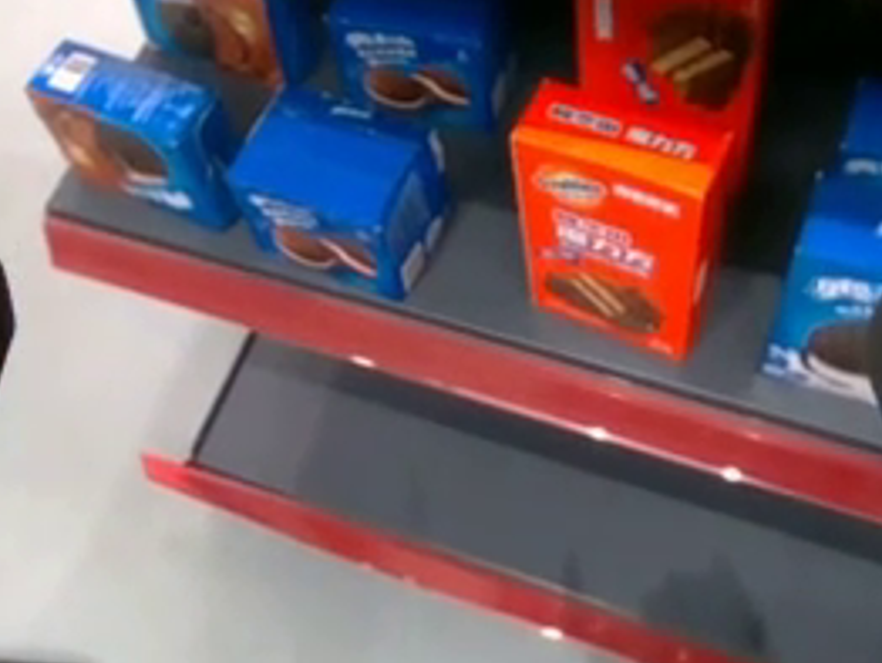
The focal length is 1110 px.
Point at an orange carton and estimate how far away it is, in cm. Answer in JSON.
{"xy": [624, 173], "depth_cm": 53.0}
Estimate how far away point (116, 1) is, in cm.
165.5
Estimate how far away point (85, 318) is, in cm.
135.8
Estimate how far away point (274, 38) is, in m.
0.780
